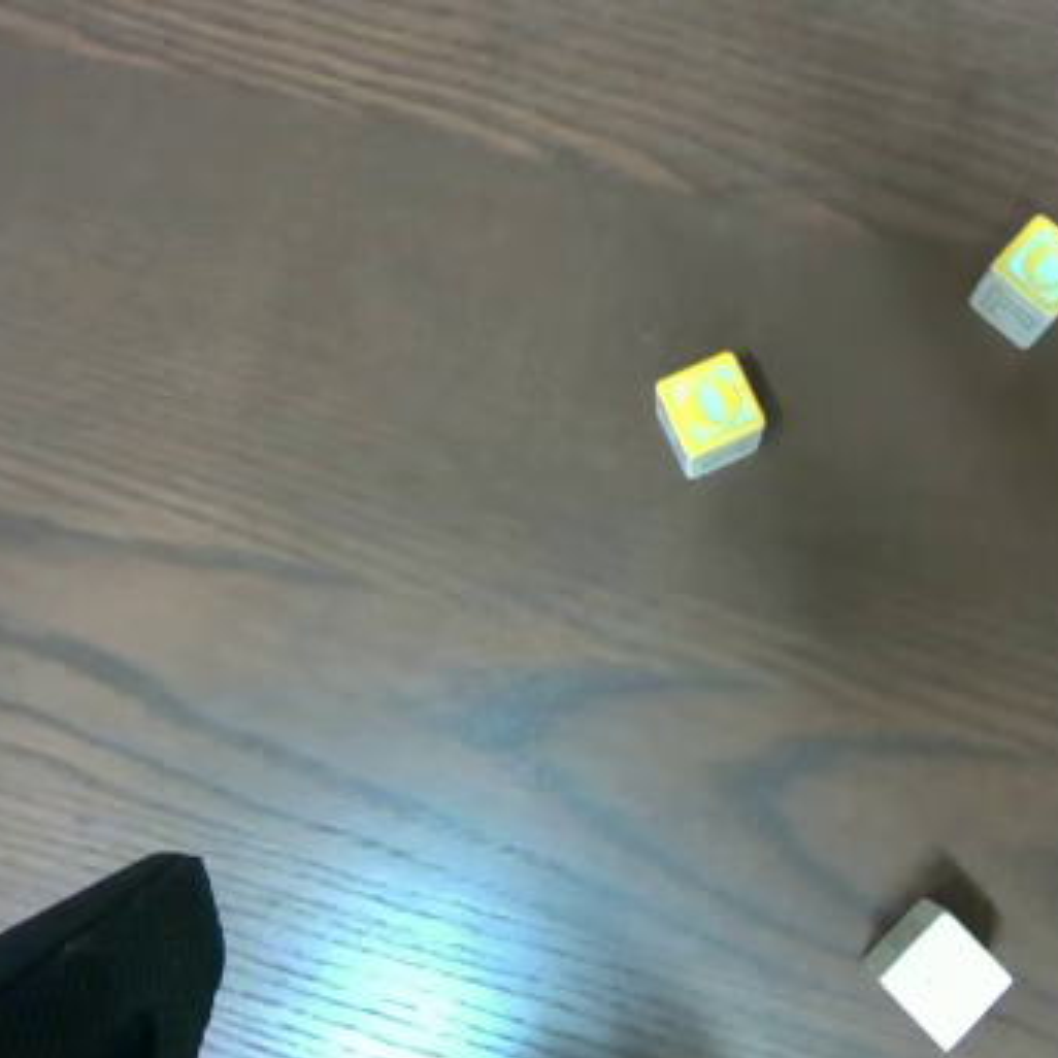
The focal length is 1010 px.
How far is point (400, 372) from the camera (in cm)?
37.9
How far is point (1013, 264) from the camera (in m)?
0.357
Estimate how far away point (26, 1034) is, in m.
0.069
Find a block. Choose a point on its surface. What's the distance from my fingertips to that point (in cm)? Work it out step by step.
Where the fingertips would meet: at (657, 913), depth ≈ 9.5 cm
Block: at (938, 969), depth ≈ 31.1 cm
Ahead = object depth - fingertip depth = 31.1 - 9.5 = 21.6 cm
Right of the fingertips ≈ 8.5 cm
Down from the fingertips ≈ 9.4 cm
Distance = √(ahead² + right² + down²) = √(21.6² + 8.5² + 9.4²) = 25.0 cm
